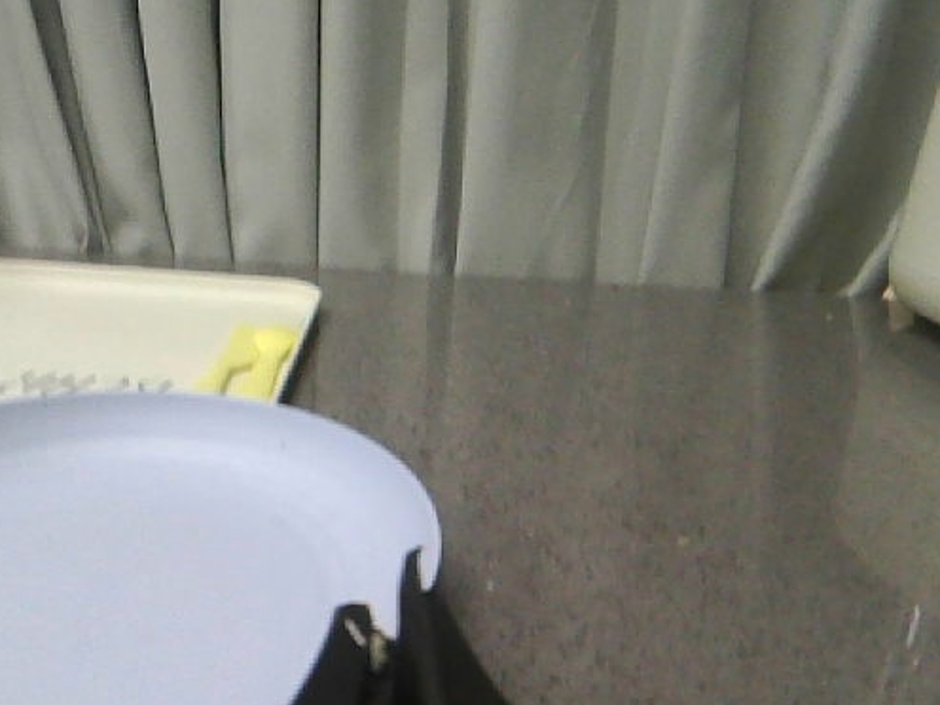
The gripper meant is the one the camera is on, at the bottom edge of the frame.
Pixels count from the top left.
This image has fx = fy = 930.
Aligning the TCP with the plate at (54, 607) requires a shift to the left.
For the fingertips to be even with the plate at (54, 607), the arm must advance 166 millimetres.
